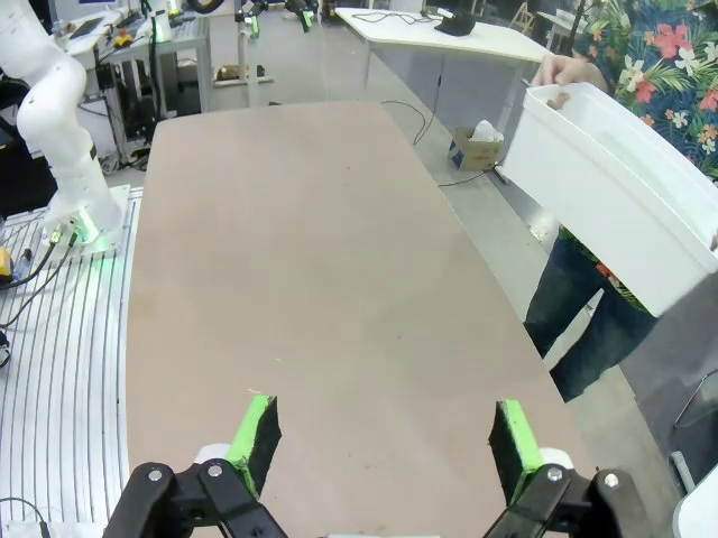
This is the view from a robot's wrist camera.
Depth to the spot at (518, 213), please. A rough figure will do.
Around 228 cm.
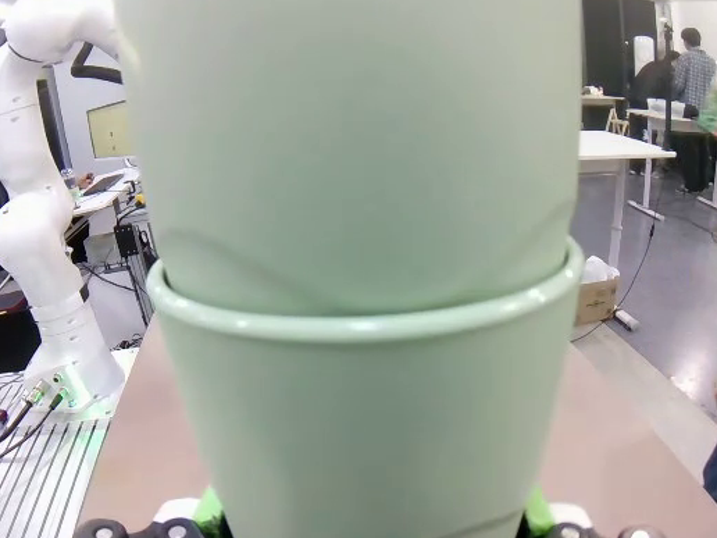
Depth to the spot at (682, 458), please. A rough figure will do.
Around 143 cm.
